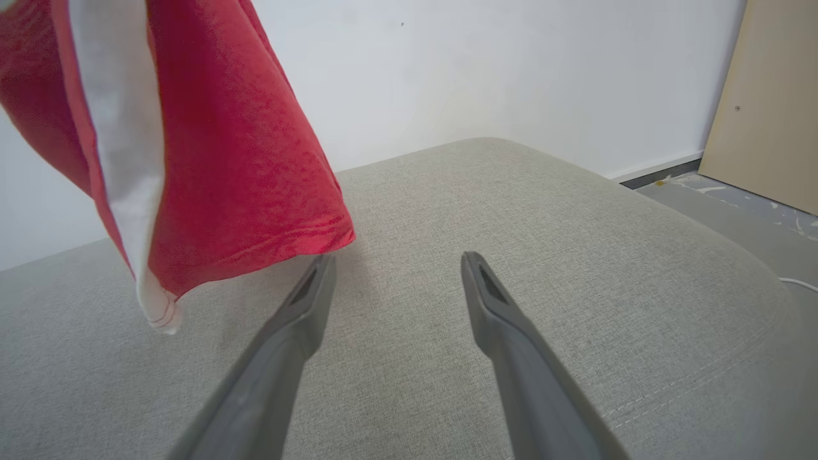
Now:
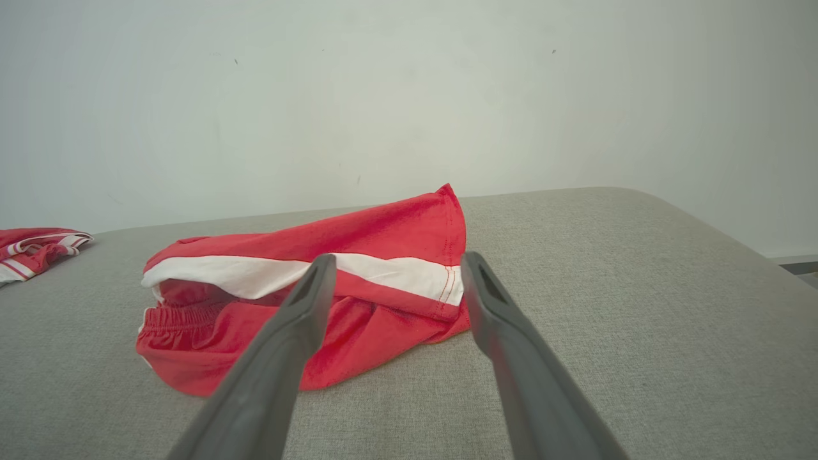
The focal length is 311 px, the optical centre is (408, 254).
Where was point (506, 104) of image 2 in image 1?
[371, 78]
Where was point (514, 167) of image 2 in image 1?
[393, 135]
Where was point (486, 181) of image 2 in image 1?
[371, 153]
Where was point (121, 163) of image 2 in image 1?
out of view
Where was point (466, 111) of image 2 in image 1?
[335, 89]
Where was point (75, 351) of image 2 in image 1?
out of view
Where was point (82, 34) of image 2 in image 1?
out of view
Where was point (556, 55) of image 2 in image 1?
[405, 27]
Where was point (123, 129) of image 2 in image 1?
out of view
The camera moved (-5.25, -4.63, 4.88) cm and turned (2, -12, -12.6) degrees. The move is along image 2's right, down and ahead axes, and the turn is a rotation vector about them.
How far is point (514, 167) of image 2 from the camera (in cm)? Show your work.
Match in image 1: (393, 135)
Lens distortion: small
Without the rotation = (393, 135) rotated by (-2, 12, 12.6) degrees = (483, 152)
Shift in x = 483 − 514 = -31 px
Pixels from centre = 483 − 408 = 75 px
Depth = (focal length × move right − pixels from centre × move ahead) ÷ shift = (311 × (-5.25) − 75 × 4.88) ÷ (-31) = (-1632.75 − 366) ÷ (-31) = -1998.75 ÷ (-31) = 64.5 cm
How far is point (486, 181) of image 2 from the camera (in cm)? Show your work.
Match in image 1: (371, 153)
Lens distortion: small
Without the rotation = (371, 153) rotated by (-2, 12, 12.6) degrees = (458, 166)
Shift in x = 458 − 486 = -28 px
Pixels from centre = 458 − 408 = 50 px
Depth = (focal length × move right − pixels from centre × move ahead) ÷ shift = (311 × (-5.25) − 50 × 4.88) ÷ (-28) = (-1632.75 − 244) ÷ (-28) = -1876.75 ÷ (-28) = 67.0 cm
